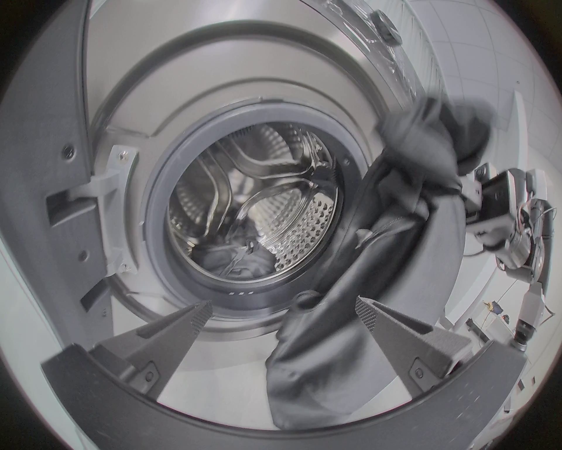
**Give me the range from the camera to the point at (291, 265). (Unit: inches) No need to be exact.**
about 14 inches

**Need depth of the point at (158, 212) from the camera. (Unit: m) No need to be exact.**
about 0.11 meters

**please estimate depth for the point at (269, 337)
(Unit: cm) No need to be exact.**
about 32 centimeters

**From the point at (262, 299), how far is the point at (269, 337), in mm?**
about 137 millimeters

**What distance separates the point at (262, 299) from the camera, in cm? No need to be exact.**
about 28 centimeters

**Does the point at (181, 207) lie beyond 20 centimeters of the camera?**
yes

